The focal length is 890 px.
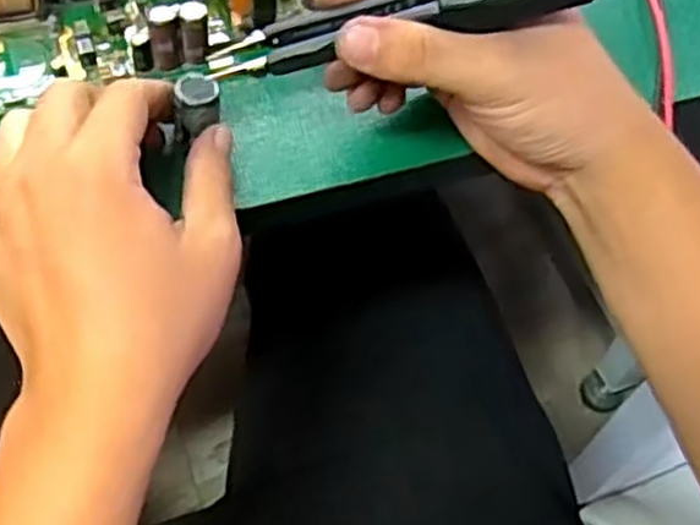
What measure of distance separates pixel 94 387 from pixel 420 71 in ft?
0.506

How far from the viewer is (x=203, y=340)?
309mm

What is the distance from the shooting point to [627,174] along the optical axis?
332 millimetres

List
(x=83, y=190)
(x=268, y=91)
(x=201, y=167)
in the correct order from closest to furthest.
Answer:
(x=83, y=190)
(x=201, y=167)
(x=268, y=91)

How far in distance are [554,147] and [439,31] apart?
0.201ft

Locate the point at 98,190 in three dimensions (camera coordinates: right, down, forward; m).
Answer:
(-0.083, -0.024, 0.291)

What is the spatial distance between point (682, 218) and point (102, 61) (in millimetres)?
246

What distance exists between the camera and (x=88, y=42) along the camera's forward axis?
1.244 ft

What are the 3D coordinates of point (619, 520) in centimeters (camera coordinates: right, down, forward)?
(14.8, 14.1, 49.8)

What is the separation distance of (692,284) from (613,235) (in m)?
0.033

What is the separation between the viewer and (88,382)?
288 millimetres

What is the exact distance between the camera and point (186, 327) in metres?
0.302

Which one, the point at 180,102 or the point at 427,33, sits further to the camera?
the point at 180,102

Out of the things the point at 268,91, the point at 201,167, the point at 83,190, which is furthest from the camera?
the point at 268,91

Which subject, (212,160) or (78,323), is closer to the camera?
(78,323)

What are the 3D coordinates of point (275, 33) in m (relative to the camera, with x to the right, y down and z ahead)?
(-0.029, -0.088, 0.338)

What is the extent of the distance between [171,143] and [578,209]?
166 millimetres

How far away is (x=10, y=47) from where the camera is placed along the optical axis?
15.05 inches

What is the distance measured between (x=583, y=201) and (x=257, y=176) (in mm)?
130

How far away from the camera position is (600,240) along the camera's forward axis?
1.155 ft

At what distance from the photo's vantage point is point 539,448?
53.7cm

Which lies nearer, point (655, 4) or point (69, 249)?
point (69, 249)

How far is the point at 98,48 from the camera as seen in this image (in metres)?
0.387
